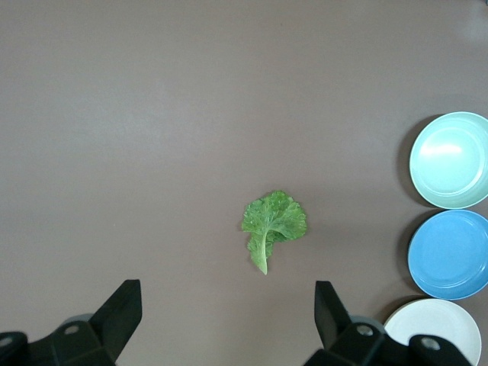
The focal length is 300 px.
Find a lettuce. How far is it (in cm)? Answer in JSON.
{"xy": [272, 223], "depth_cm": 60.1}
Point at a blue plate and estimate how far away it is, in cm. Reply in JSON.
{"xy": [449, 254], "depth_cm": 63.8}
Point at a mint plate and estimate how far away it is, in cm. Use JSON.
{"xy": [450, 160], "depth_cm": 61.4}
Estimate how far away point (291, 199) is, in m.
0.612
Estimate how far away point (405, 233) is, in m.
0.637
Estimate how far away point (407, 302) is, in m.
0.655
